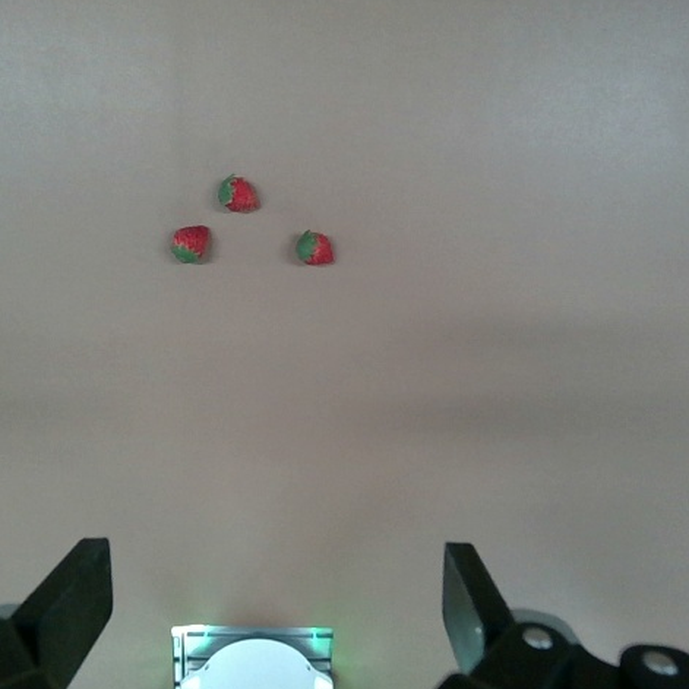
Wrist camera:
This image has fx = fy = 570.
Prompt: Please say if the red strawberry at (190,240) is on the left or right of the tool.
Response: Left.

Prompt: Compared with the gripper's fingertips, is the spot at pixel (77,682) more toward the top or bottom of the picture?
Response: Bottom.

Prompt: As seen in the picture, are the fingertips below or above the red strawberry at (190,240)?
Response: Below.

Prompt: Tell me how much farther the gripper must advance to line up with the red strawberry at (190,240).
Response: 38.5 cm.

